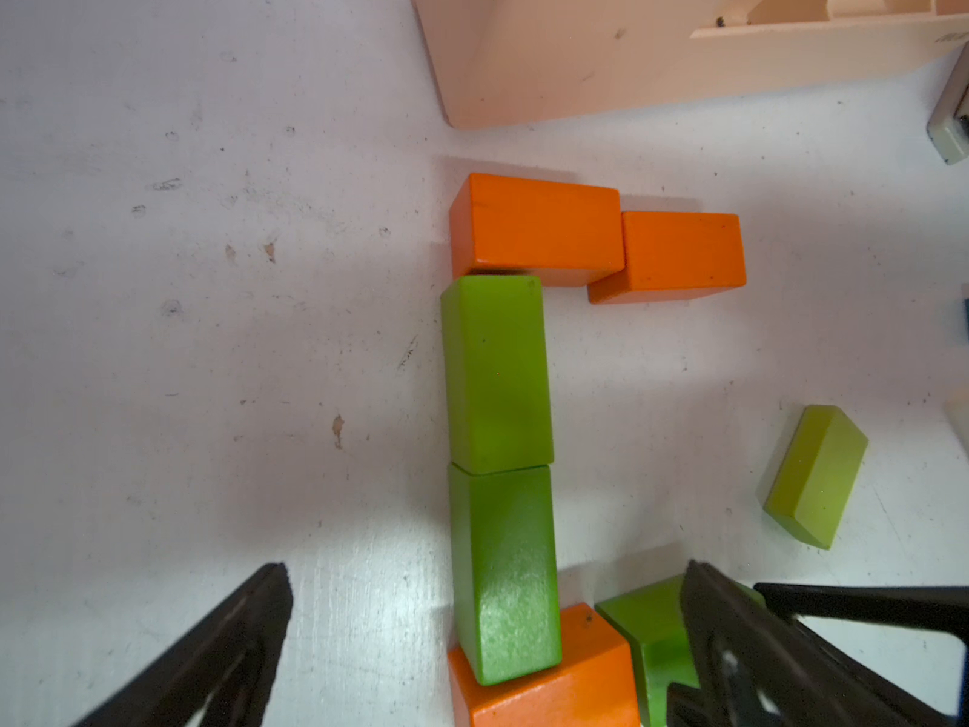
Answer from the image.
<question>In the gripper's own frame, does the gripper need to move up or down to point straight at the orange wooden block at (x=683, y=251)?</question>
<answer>up</answer>
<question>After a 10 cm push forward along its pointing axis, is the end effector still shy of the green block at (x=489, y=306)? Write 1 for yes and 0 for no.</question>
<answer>0</answer>
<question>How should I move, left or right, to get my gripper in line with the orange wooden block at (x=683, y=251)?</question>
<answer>right</answer>
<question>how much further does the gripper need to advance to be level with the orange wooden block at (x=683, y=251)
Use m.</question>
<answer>0.095 m</answer>
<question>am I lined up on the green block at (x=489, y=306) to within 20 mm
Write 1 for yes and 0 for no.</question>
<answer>0</answer>
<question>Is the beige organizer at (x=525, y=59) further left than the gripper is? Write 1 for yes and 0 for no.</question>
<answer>0</answer>
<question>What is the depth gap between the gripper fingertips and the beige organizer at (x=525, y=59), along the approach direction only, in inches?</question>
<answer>3.6 in</answer>
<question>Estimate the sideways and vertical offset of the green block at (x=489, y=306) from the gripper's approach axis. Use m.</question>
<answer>right 0.003 m, then up 0.042 m</answer>
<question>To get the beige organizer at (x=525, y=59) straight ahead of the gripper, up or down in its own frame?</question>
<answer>up</answer>
